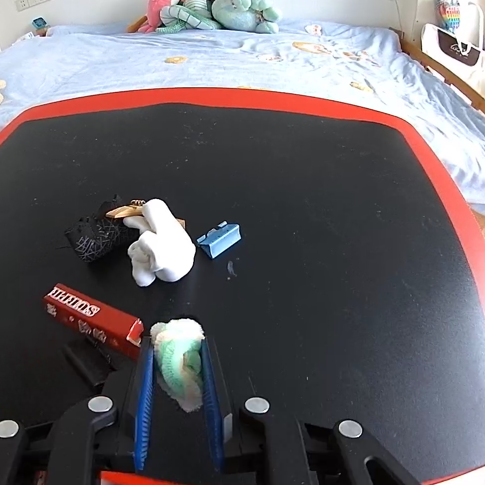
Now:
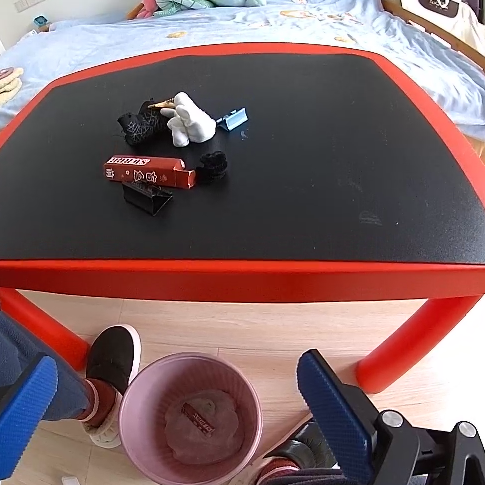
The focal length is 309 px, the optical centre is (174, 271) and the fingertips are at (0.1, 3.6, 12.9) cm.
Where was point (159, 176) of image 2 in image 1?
[109, 338]
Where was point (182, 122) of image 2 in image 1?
[147, 258]
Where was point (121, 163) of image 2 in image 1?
[65, 304]
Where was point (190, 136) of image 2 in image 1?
[157, 274]
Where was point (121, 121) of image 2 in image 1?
[70, 235]
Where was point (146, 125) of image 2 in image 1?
[103, 241]
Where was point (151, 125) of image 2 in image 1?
[110, 240]
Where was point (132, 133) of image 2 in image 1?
[82, 254]
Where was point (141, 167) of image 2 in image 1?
[88, 319]
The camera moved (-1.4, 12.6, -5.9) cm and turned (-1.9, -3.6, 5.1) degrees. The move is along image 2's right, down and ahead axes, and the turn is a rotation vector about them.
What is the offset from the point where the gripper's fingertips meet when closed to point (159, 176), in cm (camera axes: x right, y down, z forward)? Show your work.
Same point in image 1: (109, 338)
Lens distortion: small
Without the rotation = (109, 338) rotated by (1.9, 3.6, -5.1) degrees = (135, 331)
Shift in y = 331 - 176 = 155 px
Pixels from centre = 331 - 271 = 60 px
Depth = (focal length · move down - pixels from centre · move ahead) / shift = (309 · 12.6 - 60 · (-5.9)) / 155 = (3893.4 - (-354)) / 155 = 4247.4 / 155 = 27.4 cm
Right of the camera ≈ -1.4 cm
Down from the camera ≈ -8.7 cm
Offset = (right, down, depth) - fingertips = (-1.4, -8.7, 27.4) - (0.1, 3.6, 12.9) = (-1.5, -12.3, 14.5) cm
If I closed now, would that point be between the fingertips? no
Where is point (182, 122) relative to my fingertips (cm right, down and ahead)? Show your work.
Same point in image 1: (147, 258)
Lens distortion: too large to triangulate
Estimated depth ≈ 27.1 cm
Right of the camera ≈ 0.7 cm
Down from the camera ≈ -14.2 cm
Offset = (right, down, depth) - fingertips = (0.7, -14.2, 27.1) - (0.1, 3.6, 12.9) = (0.6, -17.8, 14.2) cm
If I closed now, would that point be between the fingertips? no
